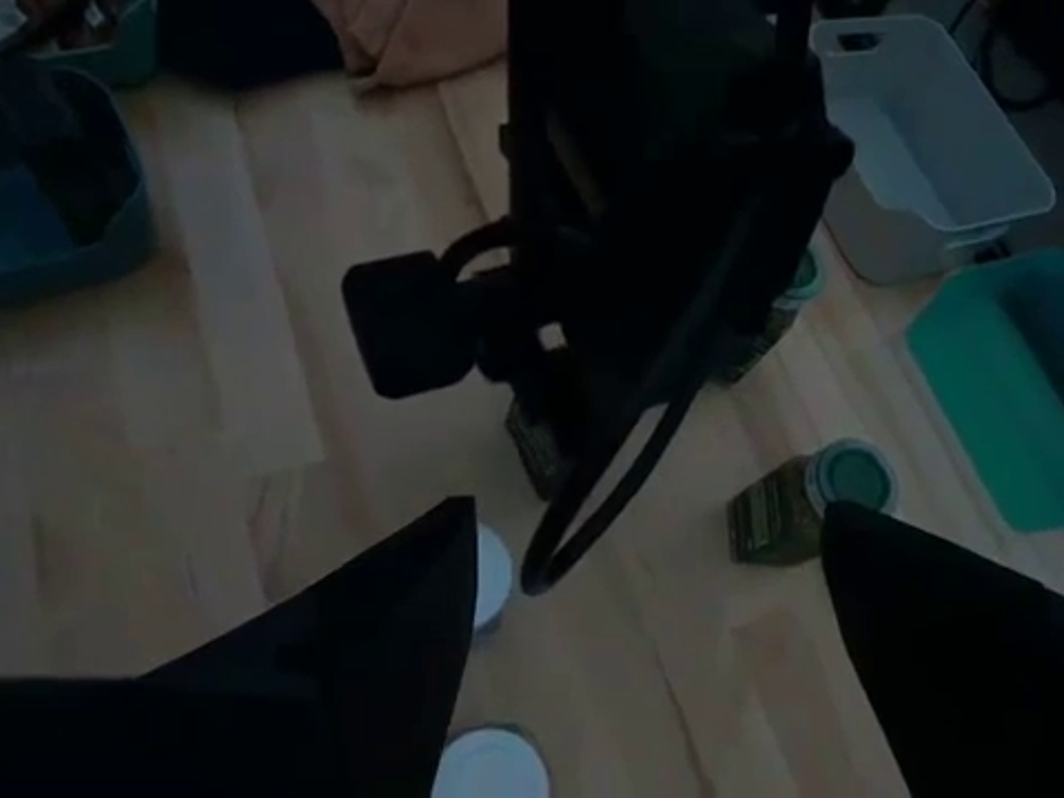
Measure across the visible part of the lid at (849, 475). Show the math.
True size: about 4.4 cm
Edge pixels: (805, 475), (892, 475)
Apparent size = 892 - 805 = 87 px
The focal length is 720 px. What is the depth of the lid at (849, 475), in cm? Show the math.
Distance = focal length * true size / apparent size = 720 * 4.4 / 87 = 36.4 cm
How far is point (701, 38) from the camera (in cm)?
16.0
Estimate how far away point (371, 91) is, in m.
0.51
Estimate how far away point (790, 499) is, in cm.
37.2
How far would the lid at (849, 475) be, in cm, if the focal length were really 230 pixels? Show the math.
Distance = focal length * true size / apparent size = 230 * 4.4 / 87 = 11.6 cm
